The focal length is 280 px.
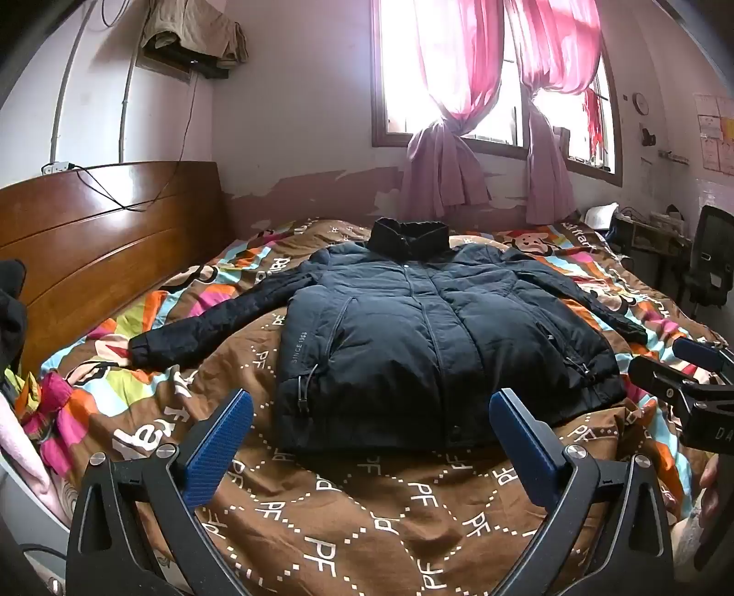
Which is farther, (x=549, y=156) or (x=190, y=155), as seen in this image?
(x=549, y=156)

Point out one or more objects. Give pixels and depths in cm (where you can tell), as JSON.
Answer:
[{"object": "dark navy padded jacket", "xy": [413, 330], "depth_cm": 36.3}, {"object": "wooden headboard", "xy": [92, 239]}]

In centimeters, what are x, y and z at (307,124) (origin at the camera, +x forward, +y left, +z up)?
(121.8, 32.5, 97.0)

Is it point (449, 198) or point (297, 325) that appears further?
point (449, 198)

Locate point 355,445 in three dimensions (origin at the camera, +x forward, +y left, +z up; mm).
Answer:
(267, 14, -141)

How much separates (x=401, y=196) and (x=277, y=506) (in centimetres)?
138.0

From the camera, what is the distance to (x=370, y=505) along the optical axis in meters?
0.23

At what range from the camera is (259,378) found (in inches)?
12.94

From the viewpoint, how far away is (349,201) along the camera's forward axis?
1405mm

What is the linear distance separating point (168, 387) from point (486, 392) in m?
0.42

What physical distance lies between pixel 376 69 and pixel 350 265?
123.1 centimetres

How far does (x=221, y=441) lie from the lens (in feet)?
0.27

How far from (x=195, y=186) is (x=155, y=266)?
18.97 inches

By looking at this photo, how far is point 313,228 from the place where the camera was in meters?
1.11

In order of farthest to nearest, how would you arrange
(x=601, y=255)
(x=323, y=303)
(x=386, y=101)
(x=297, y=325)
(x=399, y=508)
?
(x=386, y=101) → (x=601, y=255) → (x=323, y=303) → (x=297, y=325) → (x=399, y=508)

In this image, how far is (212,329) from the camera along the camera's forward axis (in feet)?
1.49

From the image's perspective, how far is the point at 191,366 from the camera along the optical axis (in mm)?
391

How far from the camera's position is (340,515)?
0.648 feet
